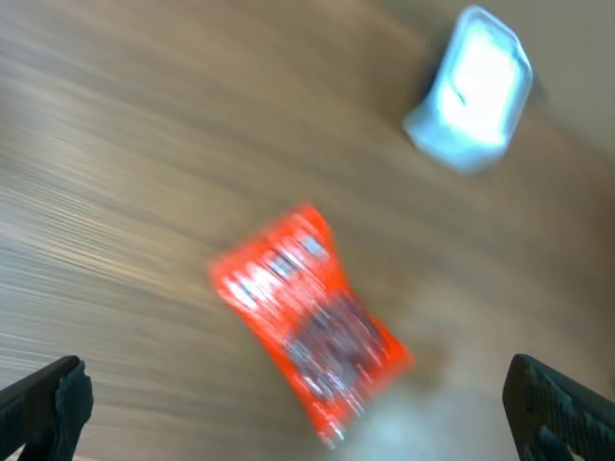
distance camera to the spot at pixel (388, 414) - 15in
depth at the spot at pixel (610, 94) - 22in
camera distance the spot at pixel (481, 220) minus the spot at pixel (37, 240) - 8in
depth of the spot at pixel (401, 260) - 17in
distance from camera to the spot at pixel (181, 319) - 12in
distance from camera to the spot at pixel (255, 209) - 14in
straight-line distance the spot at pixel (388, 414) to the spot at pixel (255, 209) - 9in
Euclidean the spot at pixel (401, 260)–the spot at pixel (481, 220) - 5in
